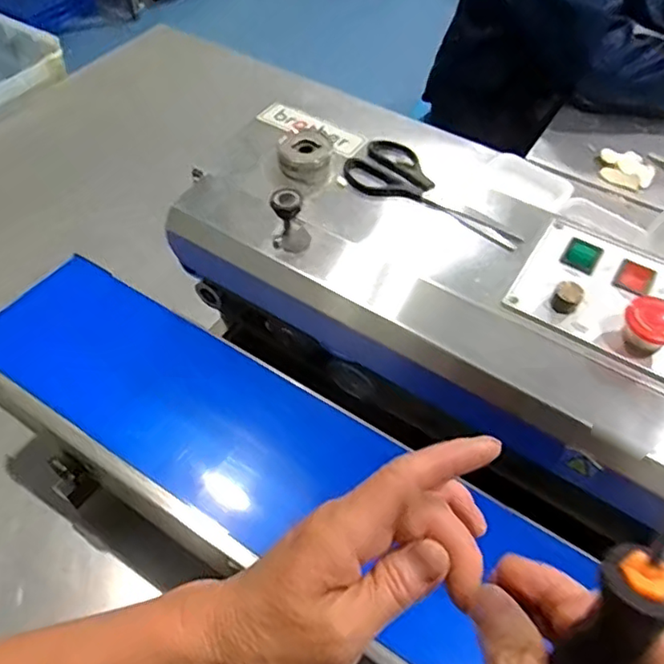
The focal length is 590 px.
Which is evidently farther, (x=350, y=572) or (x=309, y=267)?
(x=309, y=267)

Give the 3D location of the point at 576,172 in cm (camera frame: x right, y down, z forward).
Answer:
(38.5, -25.0, 92.6)

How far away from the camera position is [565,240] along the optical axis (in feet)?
1.54

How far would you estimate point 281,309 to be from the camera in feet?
1.61

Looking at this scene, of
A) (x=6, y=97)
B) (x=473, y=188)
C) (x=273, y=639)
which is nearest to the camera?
(x=273, y=639)

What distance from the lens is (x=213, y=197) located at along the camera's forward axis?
50.2 cm

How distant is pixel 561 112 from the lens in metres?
1.01

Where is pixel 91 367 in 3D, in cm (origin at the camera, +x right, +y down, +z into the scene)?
(-23.0, 3.4, 56.3)

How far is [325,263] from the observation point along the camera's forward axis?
46.7 cm

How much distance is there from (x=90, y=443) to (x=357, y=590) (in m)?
0.34

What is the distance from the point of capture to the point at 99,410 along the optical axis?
1.850 ft

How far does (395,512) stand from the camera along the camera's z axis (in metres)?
0.24

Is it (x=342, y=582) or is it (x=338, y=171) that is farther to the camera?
(x=338, y=171)

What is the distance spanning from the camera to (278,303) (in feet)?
1.61

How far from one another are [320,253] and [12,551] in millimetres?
421

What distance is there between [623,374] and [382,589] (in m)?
0.26

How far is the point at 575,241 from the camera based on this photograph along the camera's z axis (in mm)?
471

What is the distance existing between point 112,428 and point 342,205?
304 mm

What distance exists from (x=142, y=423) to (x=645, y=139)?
89.3 cm

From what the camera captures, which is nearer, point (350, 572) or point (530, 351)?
point (350, 572)

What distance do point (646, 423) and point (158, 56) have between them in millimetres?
1041

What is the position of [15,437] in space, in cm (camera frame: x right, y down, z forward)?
(-34.8, 11.6, 64.8)

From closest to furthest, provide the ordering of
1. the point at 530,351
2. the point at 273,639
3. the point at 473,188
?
1. the point at 273,639
2. the point at 530,351
3. the point at 473,188
